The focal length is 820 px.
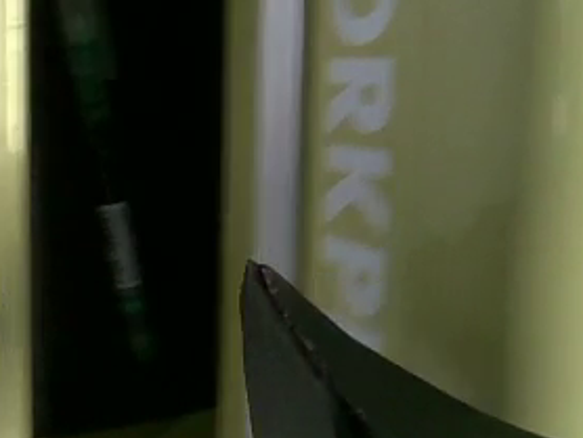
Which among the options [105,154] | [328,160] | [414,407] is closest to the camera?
[414,407]

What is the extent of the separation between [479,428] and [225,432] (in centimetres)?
16.5

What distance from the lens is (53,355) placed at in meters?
0.270

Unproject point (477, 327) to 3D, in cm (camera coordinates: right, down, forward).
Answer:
(2.9, 1.7, 13.7)

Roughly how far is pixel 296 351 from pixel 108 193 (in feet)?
0.574

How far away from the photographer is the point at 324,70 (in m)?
0.160

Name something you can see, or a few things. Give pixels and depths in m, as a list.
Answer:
- cabinet [481, 97]: 0.133 m

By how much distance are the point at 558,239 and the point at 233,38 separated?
0.112 m

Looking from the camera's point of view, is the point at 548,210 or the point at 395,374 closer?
the point at 395,374

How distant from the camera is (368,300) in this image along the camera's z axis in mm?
156

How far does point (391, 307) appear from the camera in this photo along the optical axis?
0.152 metres

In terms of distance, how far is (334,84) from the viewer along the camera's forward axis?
0.158 m

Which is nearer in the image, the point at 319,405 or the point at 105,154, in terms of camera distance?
the point at 319,405

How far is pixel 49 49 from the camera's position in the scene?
0.250 metres

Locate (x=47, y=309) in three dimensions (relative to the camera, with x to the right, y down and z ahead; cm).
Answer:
(-8.1, 3.0, 26.5)

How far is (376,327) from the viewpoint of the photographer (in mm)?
155

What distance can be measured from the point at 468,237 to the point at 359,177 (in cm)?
2.6

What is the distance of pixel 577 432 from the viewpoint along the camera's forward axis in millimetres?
133
